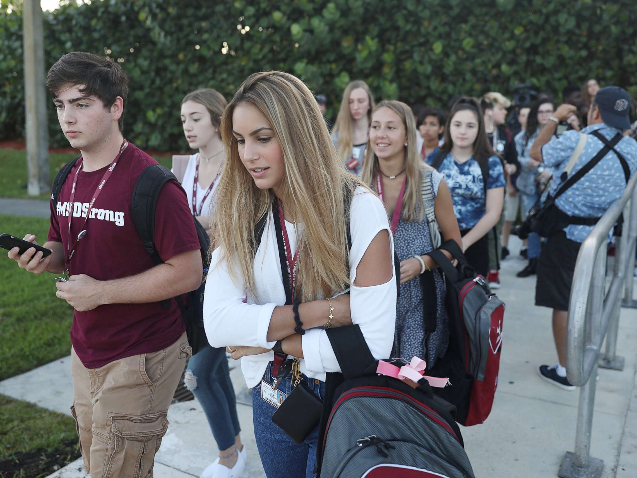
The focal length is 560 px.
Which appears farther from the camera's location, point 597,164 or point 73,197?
point 597,164

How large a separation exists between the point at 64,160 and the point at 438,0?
367 inches

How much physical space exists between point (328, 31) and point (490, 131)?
5366 millimetres

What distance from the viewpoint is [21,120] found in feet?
49.3

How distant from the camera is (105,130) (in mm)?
2134

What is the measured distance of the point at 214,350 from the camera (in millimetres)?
2894

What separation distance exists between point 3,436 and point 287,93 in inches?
115

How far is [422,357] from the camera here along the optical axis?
2839 millimetres

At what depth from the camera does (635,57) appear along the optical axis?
9128mm

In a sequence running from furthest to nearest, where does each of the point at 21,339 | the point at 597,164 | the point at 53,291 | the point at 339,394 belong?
the point at 53,291 > the point at 21,339 > the point at 597,164 > the point at 339,394

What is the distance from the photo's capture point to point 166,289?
211cm

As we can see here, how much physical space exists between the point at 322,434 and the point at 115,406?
35.5 inches

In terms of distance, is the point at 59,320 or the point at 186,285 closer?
the point at 186,285

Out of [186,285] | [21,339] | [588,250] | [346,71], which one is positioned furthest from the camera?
[346,71]

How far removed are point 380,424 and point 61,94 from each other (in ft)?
5.35

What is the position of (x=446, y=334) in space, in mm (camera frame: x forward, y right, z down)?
(2944, 667, 496)

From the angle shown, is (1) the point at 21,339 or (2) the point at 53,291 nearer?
(1) the point at 21,339

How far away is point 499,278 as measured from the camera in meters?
6.58

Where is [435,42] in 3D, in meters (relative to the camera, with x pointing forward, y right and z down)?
(9.92, 2.05, -3.44)

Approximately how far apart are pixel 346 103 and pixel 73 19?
11.0 meters

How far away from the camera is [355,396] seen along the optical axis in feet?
5.03

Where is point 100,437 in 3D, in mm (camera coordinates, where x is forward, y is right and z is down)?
(2087, -816, 741)

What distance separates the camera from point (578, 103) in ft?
25.7
